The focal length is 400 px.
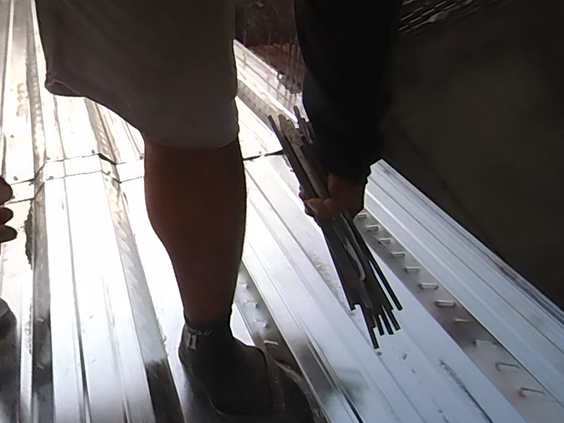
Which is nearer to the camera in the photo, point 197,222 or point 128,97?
point 128,97

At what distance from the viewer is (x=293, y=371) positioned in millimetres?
612

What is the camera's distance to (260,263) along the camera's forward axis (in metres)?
0.762

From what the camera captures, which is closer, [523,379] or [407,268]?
[523,379]

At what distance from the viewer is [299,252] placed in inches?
31.24

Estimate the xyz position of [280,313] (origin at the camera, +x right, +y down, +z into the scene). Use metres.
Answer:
(-0.004, 0.175, 0.684)

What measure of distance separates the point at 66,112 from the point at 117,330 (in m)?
0.790

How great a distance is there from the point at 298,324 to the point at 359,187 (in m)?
0.257

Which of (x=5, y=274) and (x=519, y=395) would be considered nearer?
(x=519, y=395)

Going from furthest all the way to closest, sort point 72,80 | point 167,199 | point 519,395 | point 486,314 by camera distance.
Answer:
point 486,314 > point 519,395 > point 167,199 > point 72,80

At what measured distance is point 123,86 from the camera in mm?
360

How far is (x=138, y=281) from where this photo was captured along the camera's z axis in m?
0.732

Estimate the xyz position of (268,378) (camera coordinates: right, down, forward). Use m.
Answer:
(-0.020, 0.244, 0.582)

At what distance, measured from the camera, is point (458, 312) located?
0.731m

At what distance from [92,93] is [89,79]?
0.014m

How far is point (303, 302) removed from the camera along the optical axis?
0.700 meters

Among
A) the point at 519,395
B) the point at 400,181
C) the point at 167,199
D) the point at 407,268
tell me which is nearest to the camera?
the point at 167,199

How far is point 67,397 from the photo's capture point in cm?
54.0

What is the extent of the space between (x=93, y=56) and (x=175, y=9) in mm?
107

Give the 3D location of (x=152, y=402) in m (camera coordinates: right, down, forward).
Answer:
(-0.180, 0.267, 0.548)

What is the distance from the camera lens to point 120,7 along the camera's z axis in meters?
0.321

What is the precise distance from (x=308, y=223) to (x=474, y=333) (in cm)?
39.7

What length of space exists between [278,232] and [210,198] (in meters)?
0.378
